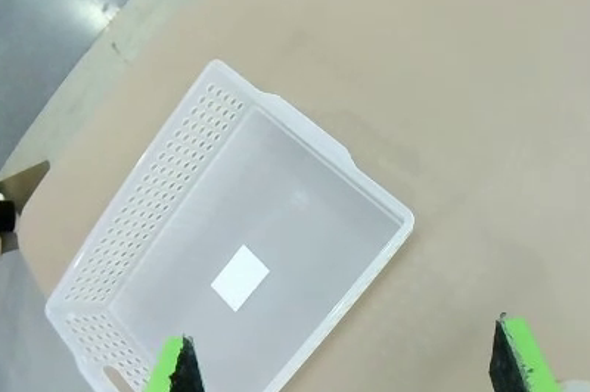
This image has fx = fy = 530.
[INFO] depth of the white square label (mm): 467
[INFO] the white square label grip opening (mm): 36
